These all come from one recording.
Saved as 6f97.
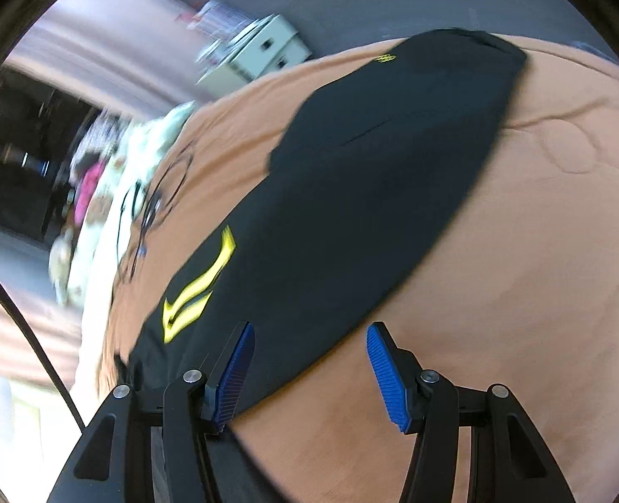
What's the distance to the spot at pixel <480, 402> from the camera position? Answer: Close to 5.9 cm.
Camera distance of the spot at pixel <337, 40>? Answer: Roughly 94.5 cm from the viewpoint.
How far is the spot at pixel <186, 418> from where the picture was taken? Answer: Its depth is about 5.3 cm.
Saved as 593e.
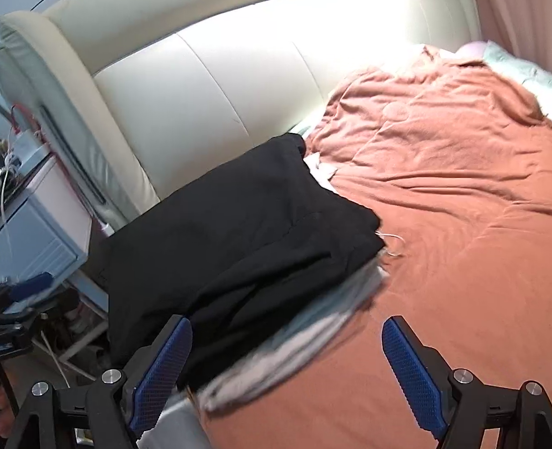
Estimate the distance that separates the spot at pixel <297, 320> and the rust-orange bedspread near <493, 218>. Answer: Roughly 36.2 cm in a straight line.
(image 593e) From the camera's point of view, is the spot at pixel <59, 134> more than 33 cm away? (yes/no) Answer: yes
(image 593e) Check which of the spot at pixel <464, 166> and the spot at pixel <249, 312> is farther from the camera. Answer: The farther one is the spot at pixel <464, 166>.
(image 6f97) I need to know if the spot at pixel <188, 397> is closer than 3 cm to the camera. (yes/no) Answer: no
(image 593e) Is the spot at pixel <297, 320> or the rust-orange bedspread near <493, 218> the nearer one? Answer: The spot at pixel <297, 320> is closer.
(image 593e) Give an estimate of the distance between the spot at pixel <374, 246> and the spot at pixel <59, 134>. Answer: The distance is about 61.7 cm.
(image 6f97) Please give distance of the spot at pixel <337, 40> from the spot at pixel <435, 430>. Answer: Around 140.5 cm.
